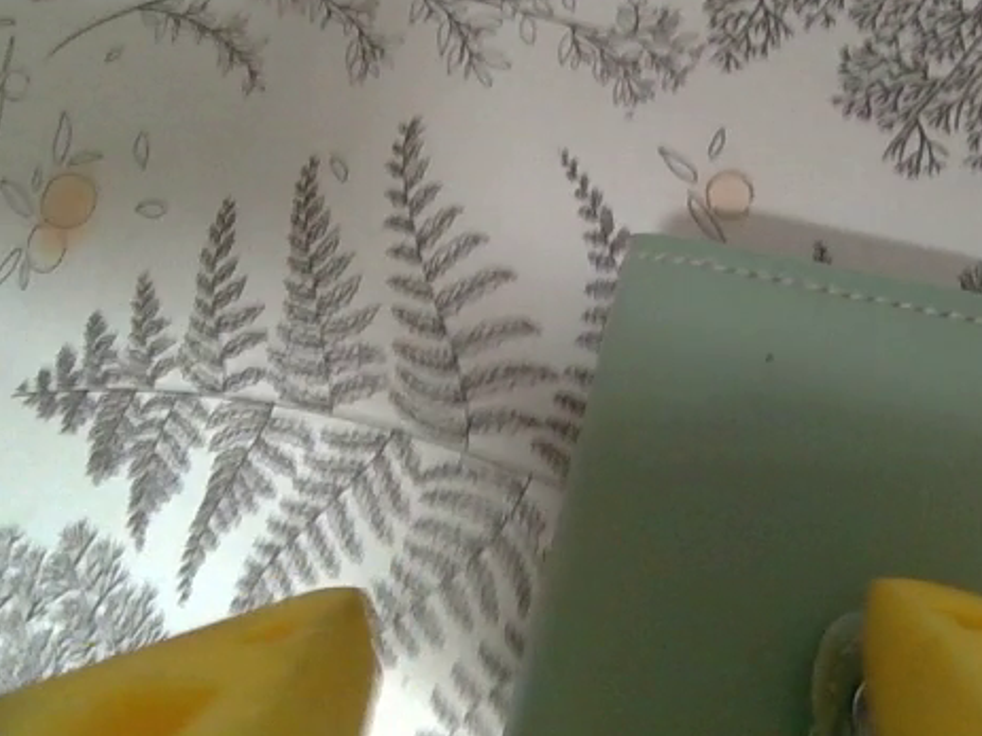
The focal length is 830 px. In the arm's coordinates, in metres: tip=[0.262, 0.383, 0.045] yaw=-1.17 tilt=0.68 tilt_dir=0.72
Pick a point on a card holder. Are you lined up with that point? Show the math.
Card holder: pixel (860, 501)
Going straight down, the gripper lands at: (644, 606)
Gap right in the picture ≈ 0.027 m
Gap up in the picture ≈ 0.013 m
Picture right, in the arm's axes = (cos(yaw), sin(yaw)) = (cos(-1.17), sin(-1.17)) = (0.390, -0.921)
Picture up, in the arm's axes = (-sin(yaw), cos(yaw)) = (0.921, 0.390)
Move = gap right × picture right + gap up × picture up = 0.027 × (0.390, -0.921) + 0.013 × (0.921, 0.390) = (0.023, -0.020) m
New position = tip + move = (0.262, 0.383) + (0.023, -0.020) = (0.285, 0.363) m
Distance to move = √(0.023² + (-0.020)²) = 0.030 m
Lined up (within 0.02 m)? 0.030 ≥ 0.02, so no
